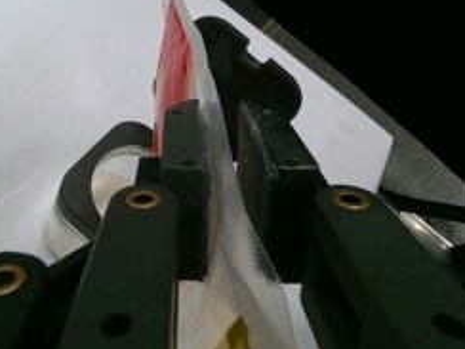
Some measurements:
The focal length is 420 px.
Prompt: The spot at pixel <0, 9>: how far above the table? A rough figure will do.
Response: 0 cm

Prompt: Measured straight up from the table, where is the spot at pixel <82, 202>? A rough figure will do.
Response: 8 cm

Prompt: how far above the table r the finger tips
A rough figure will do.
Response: 20 cm

